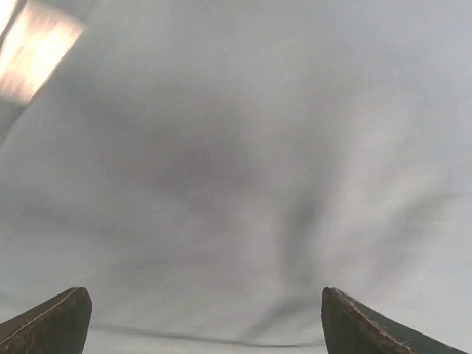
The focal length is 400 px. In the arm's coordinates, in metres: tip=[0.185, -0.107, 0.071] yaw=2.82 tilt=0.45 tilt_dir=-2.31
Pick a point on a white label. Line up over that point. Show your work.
White label: pixel (42, 33)
Going straight down, the gripper lands at: (186, 231)
Gap right in the picture: about -0.053 m
Gap up in the picture: about 0.089 m
Picture right, in the arm's axes = (cos(yaw), sin(yaw)) = (cos(2.82), sin(2.82)) = (-0.949, 0.316)
Picture up, in the arm's axes = (-sin(yaw), cos(yaw)) = (-0.316, -0.949)
Move = gap right * picture right + gap up * picture up = -0.053 * (-0.949, 0.316) + 0.089 * (-0.316, -0.949) = (0.022, -0.101) m
New position = tip + move = (0.185, -0.107) + (0.022, -0.101) = (0.207, -0.208) m
Length of the move = sqrt(0.022^2 + (-0.101)^2) = 0.103 m
Lined up before the move (within 0.02 m)? 0.103 >= 0.02, so no
